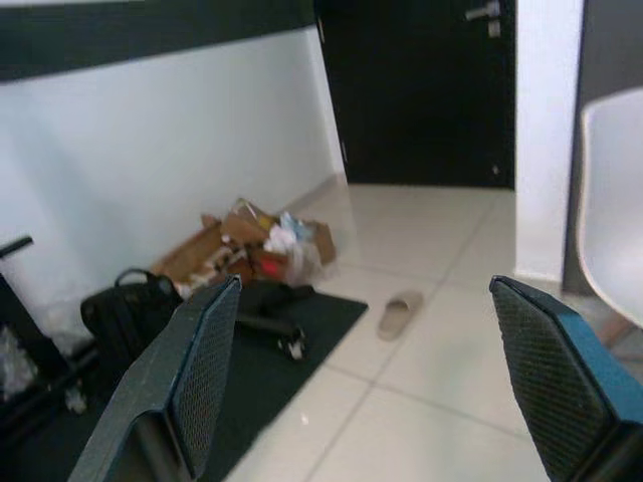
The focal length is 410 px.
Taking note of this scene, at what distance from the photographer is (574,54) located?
35.17 inches

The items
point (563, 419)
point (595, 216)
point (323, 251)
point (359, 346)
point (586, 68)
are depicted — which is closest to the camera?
point (563, 419)

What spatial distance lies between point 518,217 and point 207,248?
1079 millimetres

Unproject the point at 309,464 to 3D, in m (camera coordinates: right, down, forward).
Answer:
(-0.022, 0.503, 0.888)

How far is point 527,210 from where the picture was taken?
1.095 m

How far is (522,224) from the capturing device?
1.122m

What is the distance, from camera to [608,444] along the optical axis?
0.215ft

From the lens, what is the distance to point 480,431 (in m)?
0.861

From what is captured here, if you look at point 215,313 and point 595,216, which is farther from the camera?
point 595,216

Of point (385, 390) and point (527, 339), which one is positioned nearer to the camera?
point (527, 339)

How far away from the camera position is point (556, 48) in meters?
0.906

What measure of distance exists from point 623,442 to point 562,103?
42.35 inches

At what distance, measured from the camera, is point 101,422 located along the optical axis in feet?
0.217

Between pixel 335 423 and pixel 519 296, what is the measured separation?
97.4cm

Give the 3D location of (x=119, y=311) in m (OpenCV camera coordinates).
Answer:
(-0.560, 0.211, 1.127)

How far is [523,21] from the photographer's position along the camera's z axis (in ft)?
3.014

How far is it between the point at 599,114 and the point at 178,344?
80.5 cm

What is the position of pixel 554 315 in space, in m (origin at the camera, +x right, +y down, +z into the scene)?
(0.048, 0.016, 0.082)

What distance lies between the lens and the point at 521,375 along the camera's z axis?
9.3cm

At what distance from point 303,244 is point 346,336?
39.2 cm

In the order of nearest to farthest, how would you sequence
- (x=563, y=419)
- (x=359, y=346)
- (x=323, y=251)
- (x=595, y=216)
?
(x=563, y=419)
(x=595, y=216)
(x=359, y=346)
(x=323, y=251)

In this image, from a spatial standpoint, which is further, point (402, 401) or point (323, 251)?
point (323, 251)

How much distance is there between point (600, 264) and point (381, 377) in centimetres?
57.8
